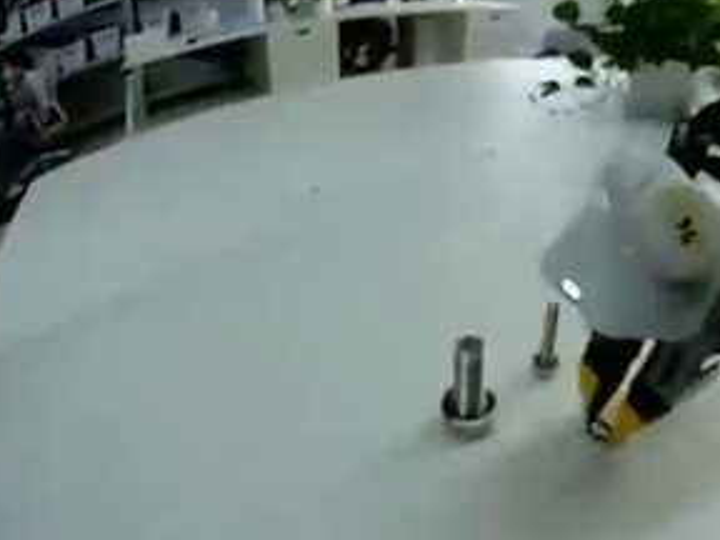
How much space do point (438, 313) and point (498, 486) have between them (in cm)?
17.1

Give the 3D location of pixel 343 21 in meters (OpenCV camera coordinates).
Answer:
(-0.217, -1.862, 3.671)

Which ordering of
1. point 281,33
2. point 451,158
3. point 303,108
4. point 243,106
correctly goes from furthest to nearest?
point 281,33 → point 243,106 → point 303,108 → point 451,158

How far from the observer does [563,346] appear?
38.2 cm

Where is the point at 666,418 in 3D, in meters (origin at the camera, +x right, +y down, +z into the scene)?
(0.209, 0.097, 0.309)

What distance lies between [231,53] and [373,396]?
201.97 inches

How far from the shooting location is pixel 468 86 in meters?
1.08

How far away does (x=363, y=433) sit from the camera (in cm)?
33.6

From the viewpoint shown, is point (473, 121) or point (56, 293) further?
point (473, 121)

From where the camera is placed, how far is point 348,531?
27.7 centimetres

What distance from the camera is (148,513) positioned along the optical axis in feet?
1.00

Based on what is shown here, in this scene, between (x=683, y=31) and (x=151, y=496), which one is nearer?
(x=151, y=496)

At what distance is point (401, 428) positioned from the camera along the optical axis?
33.6 centimetres

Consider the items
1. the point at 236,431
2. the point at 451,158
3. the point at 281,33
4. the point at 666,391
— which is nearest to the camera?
the point at 666,391

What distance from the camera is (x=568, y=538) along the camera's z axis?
249mm

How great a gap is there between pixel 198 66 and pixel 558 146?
190.12 inches

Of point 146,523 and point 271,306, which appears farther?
point 271,306

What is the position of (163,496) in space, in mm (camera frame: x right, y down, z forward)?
(-138, 139, 314)

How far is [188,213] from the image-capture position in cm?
67.0

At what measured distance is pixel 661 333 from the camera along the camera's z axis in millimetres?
190

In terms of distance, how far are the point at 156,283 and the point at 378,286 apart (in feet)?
0.79

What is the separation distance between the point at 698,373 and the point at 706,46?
0.85 m

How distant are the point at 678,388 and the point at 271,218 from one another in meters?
0.48
